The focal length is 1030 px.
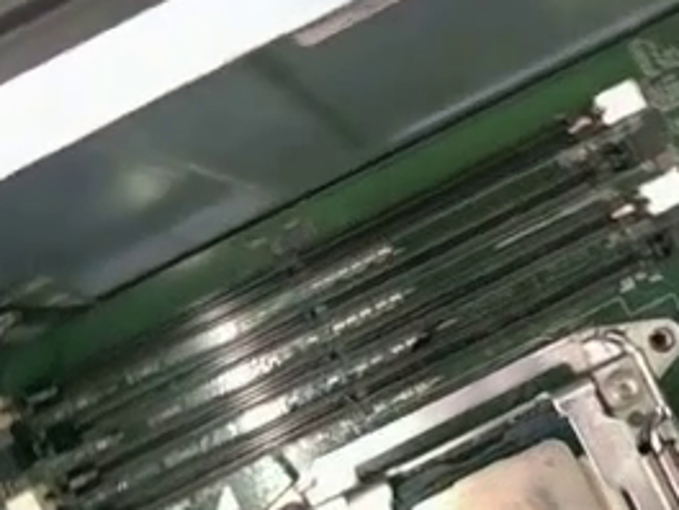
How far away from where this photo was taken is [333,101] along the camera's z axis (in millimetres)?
160

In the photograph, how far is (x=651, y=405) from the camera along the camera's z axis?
0.213m

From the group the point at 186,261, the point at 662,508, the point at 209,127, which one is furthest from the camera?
the point at 186,261

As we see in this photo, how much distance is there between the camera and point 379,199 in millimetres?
225

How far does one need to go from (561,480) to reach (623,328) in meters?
0.035

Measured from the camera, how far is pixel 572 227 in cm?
21.7

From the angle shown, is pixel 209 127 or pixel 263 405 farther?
pixel 263 405

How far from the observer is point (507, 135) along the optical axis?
22.1 cm

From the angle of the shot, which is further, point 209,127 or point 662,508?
point 662,508

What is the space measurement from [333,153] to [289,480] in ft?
0.246

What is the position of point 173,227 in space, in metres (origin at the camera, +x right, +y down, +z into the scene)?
(-0.033, -0.005, 0.211)

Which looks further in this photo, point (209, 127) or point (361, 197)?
point (361, 197)

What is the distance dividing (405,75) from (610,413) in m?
0.093

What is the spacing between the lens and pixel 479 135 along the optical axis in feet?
0.726

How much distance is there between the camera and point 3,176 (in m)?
0.082

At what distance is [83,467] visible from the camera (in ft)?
0.755

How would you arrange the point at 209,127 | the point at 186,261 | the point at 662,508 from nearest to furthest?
the point at 209,127
the point at 662,508
the point at 186,261

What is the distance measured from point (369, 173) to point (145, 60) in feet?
0.481

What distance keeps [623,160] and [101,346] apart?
12.1 cm

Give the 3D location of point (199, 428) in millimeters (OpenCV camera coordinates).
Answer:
(-30, 38, 231)

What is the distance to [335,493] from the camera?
22.6 cm

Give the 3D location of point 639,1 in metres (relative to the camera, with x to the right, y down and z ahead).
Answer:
(0.060, -0.051, 0.197)

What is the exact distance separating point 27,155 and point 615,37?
0.529ft
